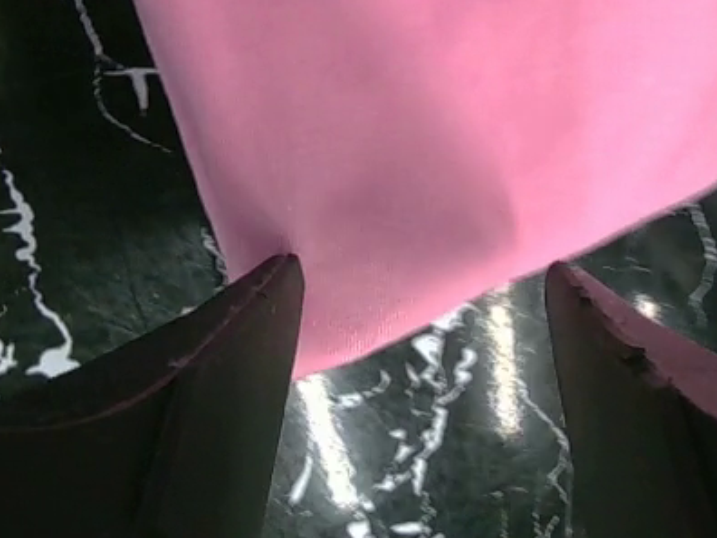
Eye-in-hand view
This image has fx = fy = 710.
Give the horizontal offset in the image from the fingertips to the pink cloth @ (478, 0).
Right: 1.2 cm
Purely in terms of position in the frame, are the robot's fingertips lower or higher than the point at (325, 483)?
Higher
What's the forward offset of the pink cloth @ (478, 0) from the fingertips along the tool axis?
~4.8 cm
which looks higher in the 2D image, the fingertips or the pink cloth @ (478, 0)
The pink cloth @ (478, 0)
